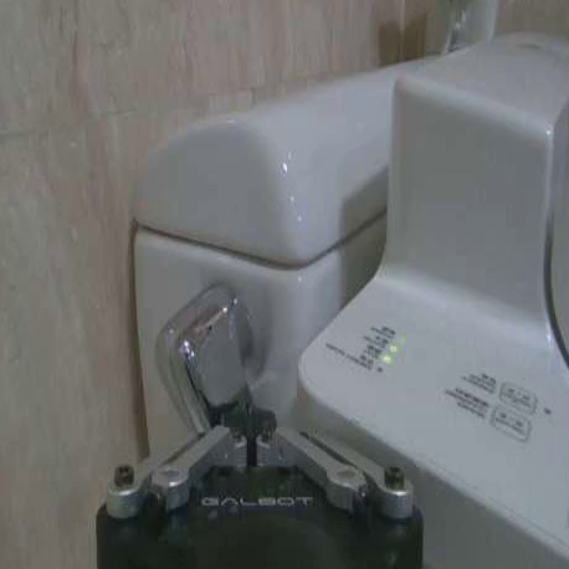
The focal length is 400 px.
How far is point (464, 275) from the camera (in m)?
0.18
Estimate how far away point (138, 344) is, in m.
0.32
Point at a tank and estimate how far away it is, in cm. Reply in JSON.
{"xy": [261, 201], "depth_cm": 20.9}
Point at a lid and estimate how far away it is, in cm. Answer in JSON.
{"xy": [275, 182], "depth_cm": 20.3}
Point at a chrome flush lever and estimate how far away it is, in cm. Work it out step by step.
Location: (204, 344)
Opposite edges: (168, 390), (249, 326)
Apparent size = sqrt((249 - 168)**2 + (390 - 326)**2) = 103 px
Actual size ~ 5.3 cm
Distance from the camera = focal length * actual size / apparent size = 400 * 5.3 / 103 = 20.6 cm
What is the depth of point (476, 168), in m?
0.16
